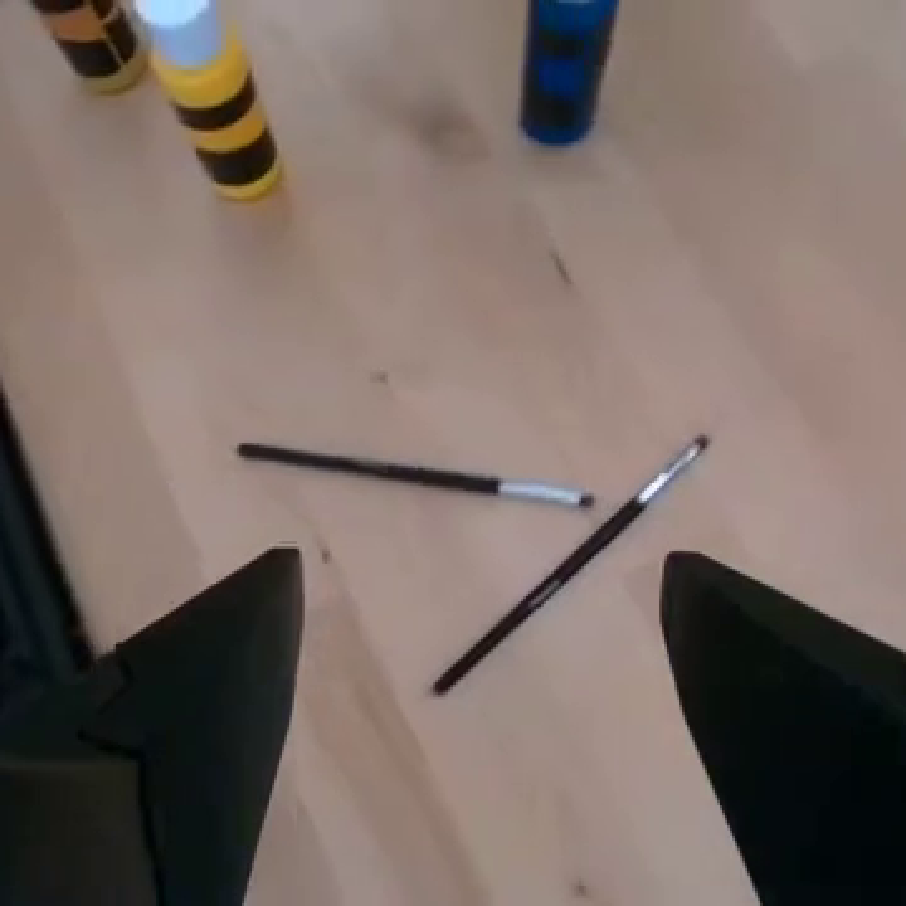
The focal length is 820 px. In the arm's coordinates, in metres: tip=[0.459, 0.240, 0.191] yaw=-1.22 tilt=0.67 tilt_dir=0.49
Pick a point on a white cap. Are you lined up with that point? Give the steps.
White cap: pixel (197, 41)
Spot straight below the gripper: (503, 658)
Error right in the image: about -0.099 m
Error up in the image: about 0.202 m
Image right, in the arm's axes = (cos(yaw), sin(yaw)) = (cos(-1.22), sin(-1.22)) = (0.344, -0.939)
Image up, in the arm's axes = (-sin(yaw), cos(yaw)) = (0.939, 0.344)
Move = error right * image right + error up * image up = -0.099 * (0.344, -0.939) + 0.202 * (0.939, 0.344) = (0.156, 0.162) m
Target = tip + move = (0.459, 0.240) + (0.156, 0.162) = (0.615, 0.402) m
Length of the move = sqrt(0.156^2 + 0.162^2) = 0.225 m
Lined up (within 0.02 m)? 0.225 >= 0.02, so no
